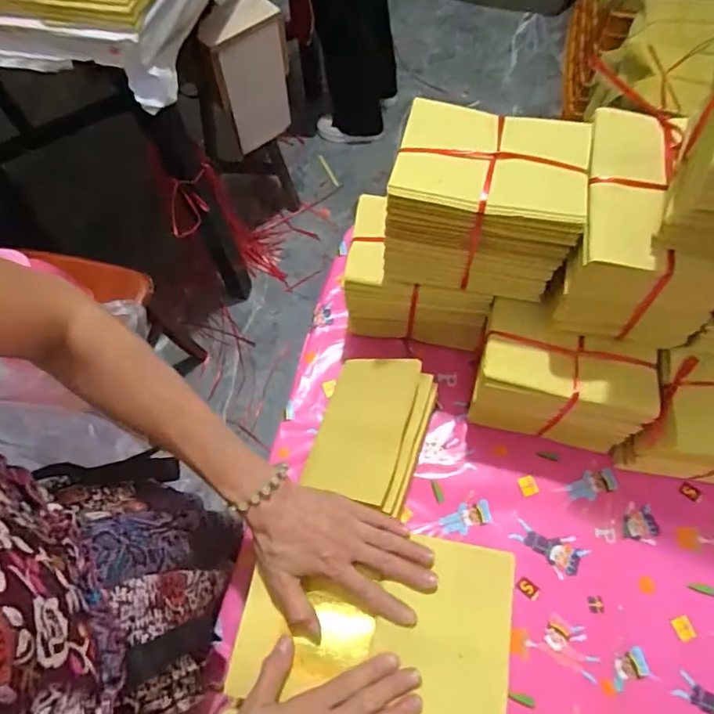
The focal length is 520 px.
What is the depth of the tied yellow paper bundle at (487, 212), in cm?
50.8
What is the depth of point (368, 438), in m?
0.580
